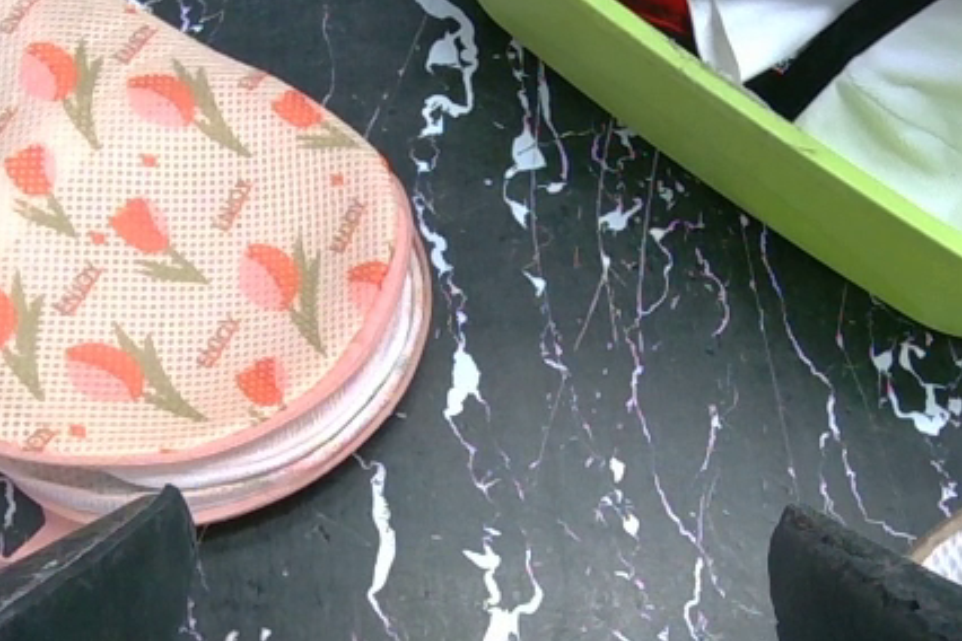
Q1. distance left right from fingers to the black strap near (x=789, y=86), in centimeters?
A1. right 11.7 centimeters

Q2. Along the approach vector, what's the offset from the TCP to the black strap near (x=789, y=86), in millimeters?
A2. 255 millimeters

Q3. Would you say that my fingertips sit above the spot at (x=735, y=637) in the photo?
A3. yes

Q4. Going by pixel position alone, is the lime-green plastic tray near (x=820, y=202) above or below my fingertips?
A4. above

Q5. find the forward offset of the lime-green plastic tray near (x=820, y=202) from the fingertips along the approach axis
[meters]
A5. 0.208 meters

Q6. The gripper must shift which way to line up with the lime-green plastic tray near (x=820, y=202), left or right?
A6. right

